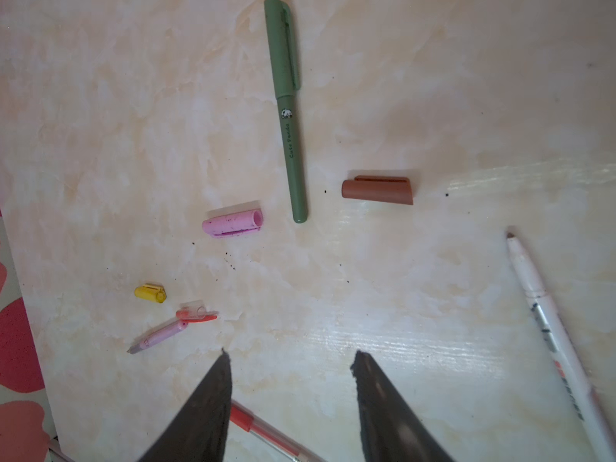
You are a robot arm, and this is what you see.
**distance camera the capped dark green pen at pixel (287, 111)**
16.8 centimetres

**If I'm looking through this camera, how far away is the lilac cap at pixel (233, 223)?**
20.3 centimetres

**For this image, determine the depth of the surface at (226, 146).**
20.7 centimetres

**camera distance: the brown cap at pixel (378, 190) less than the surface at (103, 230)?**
yep

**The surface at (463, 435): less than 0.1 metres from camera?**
nope

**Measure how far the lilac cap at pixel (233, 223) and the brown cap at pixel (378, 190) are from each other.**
11.3 centimetres

